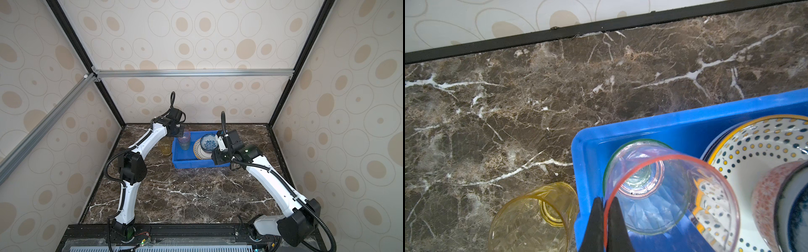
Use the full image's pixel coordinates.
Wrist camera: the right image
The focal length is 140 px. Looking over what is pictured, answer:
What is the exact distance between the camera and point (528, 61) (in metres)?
0.254

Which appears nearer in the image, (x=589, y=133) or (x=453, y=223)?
(x=589, y=133)

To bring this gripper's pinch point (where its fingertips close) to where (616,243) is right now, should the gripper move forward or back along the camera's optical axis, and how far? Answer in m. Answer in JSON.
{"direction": "back", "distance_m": 0.034}

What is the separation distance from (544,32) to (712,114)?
30.5 centimetres

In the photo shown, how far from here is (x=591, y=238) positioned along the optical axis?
63 millimetres

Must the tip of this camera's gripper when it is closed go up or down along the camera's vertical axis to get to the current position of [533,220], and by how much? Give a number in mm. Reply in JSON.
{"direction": "down", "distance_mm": 93}

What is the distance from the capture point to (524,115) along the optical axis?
0.246m

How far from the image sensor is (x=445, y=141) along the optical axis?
24.9 cm

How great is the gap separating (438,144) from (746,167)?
0.488 meters

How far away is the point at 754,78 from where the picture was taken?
0.232 metres

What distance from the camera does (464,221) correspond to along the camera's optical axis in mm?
236

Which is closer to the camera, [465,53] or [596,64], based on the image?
[596,64]

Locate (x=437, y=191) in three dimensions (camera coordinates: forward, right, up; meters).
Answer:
(0.242, -0.288, -0.105)

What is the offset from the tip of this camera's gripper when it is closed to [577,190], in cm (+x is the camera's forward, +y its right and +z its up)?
(4.2, -2.5, -0.7)

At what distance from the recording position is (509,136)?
0.244 metres

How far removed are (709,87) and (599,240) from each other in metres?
0.269

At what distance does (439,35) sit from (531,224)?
0.363 meters

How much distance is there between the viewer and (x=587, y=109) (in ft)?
0.792

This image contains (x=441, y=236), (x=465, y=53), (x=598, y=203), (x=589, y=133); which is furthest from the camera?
(x=465, y=53)

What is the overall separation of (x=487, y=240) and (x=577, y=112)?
24.5cm

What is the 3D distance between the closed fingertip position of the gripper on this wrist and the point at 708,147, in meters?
0.166

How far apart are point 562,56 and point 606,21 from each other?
4.17 inches

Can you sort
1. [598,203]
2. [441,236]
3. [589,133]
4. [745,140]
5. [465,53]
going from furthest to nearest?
[465,53]
[441,236]
[745,140]
[589,133]
[598,203]

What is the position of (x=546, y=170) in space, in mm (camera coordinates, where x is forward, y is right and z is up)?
(236, -97, -69)

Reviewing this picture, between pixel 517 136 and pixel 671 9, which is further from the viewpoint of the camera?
pixel 671 9

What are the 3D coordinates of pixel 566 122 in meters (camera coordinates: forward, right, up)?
(0.242, -0.065, 0.006)

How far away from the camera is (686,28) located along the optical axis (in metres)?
0.245
